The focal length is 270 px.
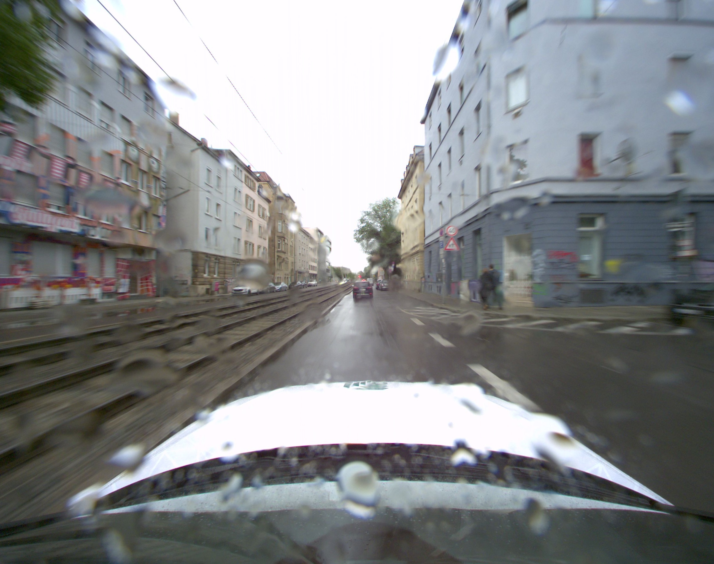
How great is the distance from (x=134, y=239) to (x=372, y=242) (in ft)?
149

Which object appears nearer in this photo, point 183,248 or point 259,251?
point 183,248

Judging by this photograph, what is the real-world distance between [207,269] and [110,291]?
946cm

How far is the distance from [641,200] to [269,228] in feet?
158

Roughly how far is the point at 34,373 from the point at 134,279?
23.8m

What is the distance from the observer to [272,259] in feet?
162

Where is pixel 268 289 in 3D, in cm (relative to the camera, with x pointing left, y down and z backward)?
(1237, 114, -3547)

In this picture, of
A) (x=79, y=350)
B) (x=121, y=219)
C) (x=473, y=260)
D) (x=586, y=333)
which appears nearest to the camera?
(x=79, y=350)

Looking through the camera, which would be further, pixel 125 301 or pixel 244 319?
pixel 125 301

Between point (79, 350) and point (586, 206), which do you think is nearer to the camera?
point (79, 350)

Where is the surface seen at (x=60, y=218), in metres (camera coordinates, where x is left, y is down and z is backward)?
(17.66, -3.58, -15.63)

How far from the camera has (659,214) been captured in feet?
36.1

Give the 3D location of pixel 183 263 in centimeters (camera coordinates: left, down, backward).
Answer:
(1785, -165, -2665)

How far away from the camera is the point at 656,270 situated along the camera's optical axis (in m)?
11.1

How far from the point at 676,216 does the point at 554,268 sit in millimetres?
5755

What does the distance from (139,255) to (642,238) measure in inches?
1270

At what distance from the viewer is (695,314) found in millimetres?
7545

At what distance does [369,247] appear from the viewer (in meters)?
59.9

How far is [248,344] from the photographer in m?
6.36

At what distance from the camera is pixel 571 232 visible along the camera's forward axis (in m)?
11.0

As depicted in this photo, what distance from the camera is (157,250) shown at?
87.3ft

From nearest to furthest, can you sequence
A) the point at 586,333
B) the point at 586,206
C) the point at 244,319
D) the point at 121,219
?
the point at 586,333, the point at 244,319, the point at 586,206, the point at 121,219

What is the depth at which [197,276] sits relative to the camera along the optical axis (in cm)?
2667
